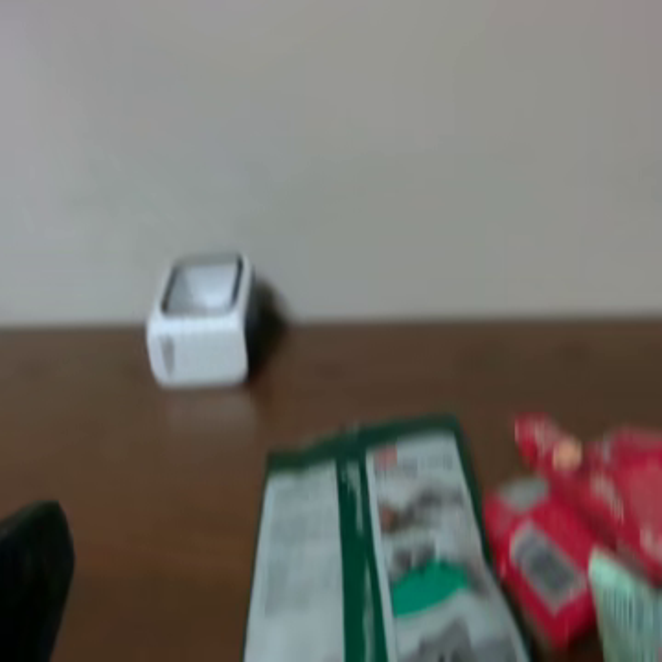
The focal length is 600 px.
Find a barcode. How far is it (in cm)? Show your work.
Location: (554, 578)
Opposite edges: (518, 539), (569, 597)
Span in the image = sqrt((569 - 518)**2 + (597 - 539)**2) = 77 px
True span ~ 3.7 cm
Depth = focal length * true span / span in the image = 600 * 3.7 / 77 = 28.8 cm
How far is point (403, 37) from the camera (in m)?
0.522
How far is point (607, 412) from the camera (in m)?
0.449
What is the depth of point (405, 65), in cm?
53.2
